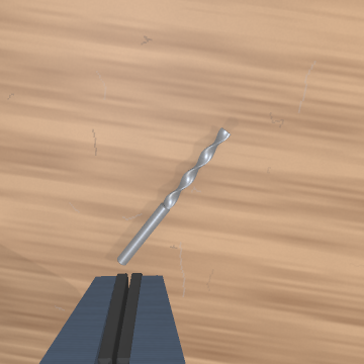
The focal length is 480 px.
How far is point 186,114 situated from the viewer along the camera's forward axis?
0.576 ft

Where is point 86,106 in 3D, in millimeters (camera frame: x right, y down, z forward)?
(-35, -28, 176)

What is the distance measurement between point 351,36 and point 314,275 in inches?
3.60

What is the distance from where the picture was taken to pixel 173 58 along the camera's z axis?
0.17 metres

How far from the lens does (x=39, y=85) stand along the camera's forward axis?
175mm

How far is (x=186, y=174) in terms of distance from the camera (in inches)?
7.02

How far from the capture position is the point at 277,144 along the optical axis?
0.582 feet

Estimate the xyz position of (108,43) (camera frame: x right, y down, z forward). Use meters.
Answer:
(-0.026, -0.049, 0.170)

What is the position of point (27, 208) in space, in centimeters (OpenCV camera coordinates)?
(-6.1, 1.1, 18.7)

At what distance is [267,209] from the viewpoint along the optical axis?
184 mm

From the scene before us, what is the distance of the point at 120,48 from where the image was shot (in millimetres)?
170

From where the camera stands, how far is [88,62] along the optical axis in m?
0.17

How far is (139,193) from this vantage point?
0.604ft
